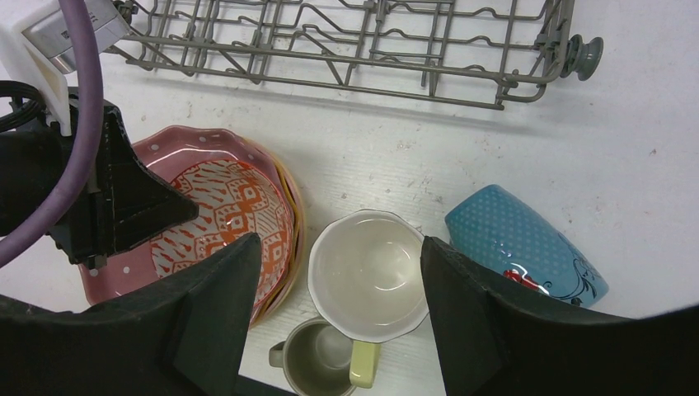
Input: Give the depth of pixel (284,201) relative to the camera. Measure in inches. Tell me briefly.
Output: From where the picture was taken, pixel (284,201) is about 12.5 in away.
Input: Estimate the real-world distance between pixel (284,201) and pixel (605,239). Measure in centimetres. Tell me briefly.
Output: Pixel (284,201) and pixel (605,239) sit about 27.7 cm from each other.
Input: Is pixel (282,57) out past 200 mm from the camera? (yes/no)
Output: yes
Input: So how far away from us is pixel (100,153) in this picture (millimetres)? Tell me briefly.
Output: Pixel (100,153) lies at roughly 201 mm from the camera.
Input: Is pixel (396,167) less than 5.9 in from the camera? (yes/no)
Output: no
